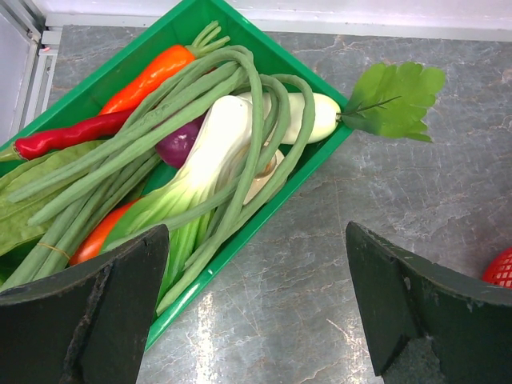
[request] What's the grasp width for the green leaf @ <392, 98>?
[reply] about 2.8in
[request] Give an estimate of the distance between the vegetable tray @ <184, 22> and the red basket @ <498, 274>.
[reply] about 17.6in
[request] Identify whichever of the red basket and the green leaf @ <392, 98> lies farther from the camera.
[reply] the red basket
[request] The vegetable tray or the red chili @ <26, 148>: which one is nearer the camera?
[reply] the red chili
